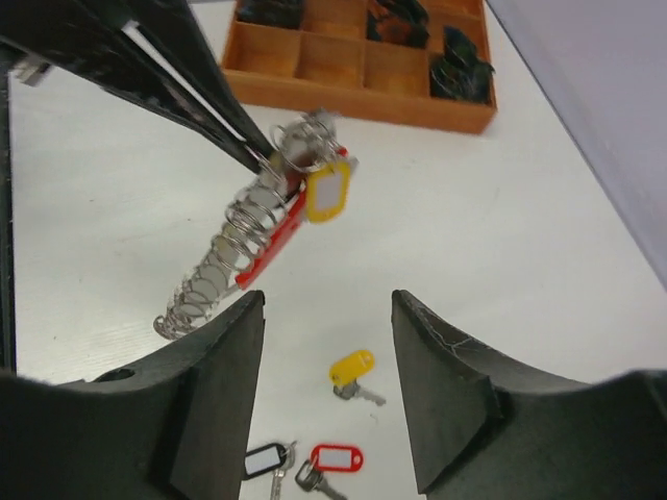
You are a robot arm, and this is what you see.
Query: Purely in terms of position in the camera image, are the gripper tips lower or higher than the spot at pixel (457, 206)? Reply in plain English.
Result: In the camera image, the gripper tips appear lower than the spot at pixel (457, 206).
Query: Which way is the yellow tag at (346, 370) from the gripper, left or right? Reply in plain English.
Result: My answer: right.
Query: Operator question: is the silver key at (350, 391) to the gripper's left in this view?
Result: no
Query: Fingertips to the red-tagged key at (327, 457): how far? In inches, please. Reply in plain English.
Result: Around 11.0 inches, I'd say.
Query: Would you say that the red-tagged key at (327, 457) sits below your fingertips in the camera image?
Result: Yes.
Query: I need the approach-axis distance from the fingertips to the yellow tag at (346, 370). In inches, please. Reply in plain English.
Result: The yellow tag at (346, 370) is 3.2 inches ahead.
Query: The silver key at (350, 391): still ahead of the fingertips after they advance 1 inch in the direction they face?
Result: yes
